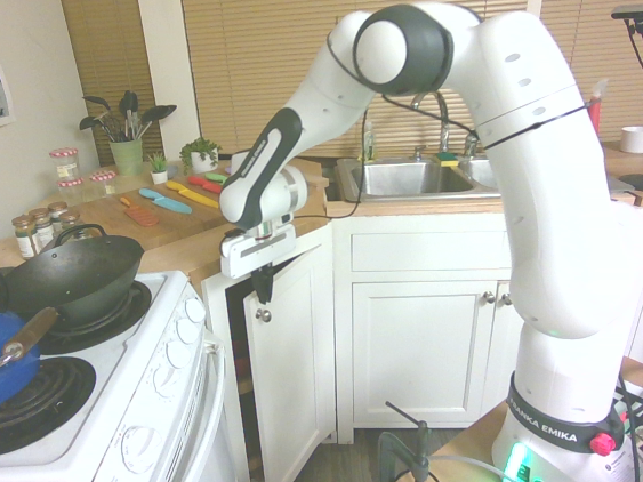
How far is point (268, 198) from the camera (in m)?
0.818
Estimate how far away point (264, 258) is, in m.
1.000
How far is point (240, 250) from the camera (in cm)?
95.0
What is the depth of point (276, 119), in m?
0.715
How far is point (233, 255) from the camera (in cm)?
93.6
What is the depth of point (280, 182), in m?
0.843
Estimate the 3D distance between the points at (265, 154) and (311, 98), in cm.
11.8
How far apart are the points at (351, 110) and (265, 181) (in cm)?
18.3
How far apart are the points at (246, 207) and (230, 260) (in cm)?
17.9
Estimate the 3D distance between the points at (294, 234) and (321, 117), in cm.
40.5
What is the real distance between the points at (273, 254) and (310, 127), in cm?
39.0
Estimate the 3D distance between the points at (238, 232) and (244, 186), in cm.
18.5
